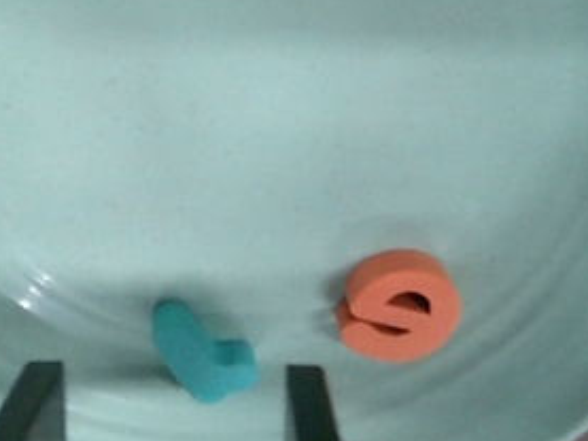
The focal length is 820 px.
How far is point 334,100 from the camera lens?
16.4cm

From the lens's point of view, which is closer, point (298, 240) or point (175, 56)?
point (175, 56)

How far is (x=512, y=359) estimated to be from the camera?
19.2 centimetres

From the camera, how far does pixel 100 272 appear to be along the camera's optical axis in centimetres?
17.8

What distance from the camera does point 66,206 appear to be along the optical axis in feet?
0.552

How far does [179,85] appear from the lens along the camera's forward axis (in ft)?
0.518

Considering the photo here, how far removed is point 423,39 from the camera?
159 mm

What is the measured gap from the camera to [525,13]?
0.519 ft

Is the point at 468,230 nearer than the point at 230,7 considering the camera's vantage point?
No

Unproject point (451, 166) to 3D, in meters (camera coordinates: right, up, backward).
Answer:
(0.033, 0.012, -0.174)

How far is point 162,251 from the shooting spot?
177mm

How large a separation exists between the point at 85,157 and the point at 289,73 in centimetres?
4.4

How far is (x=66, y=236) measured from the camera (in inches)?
6.77

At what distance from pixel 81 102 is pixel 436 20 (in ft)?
0.232

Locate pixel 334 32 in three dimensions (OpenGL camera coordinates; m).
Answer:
(0.008, 0.036, -0.156)

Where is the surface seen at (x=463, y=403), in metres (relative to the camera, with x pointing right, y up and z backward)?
(0.038, -0.041, -0.196)

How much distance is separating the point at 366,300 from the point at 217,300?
0.033 meters

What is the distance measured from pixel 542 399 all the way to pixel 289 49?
0.096m

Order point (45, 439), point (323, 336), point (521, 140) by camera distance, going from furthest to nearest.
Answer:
point (323, 336)
point (521, 140)
point (45, 439)

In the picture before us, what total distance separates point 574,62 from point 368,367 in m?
0.082

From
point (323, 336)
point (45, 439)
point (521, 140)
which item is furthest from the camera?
point (323, 336)

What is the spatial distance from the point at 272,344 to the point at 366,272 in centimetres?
2.9
